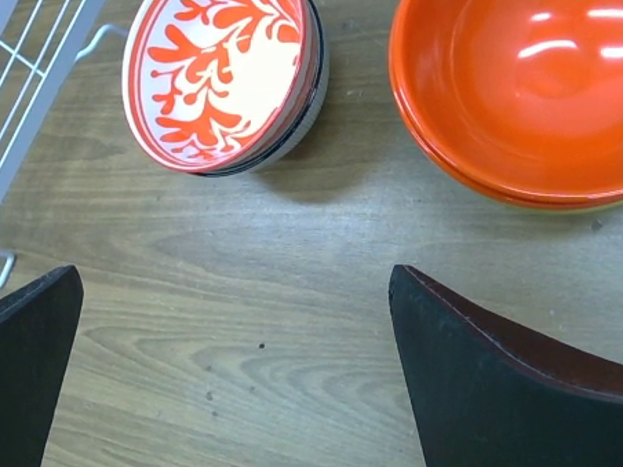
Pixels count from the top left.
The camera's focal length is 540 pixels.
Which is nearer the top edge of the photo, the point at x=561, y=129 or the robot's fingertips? the point at x=561, y=129
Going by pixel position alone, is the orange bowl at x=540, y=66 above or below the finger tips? above
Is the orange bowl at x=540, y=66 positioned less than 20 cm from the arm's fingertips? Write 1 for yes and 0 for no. 1
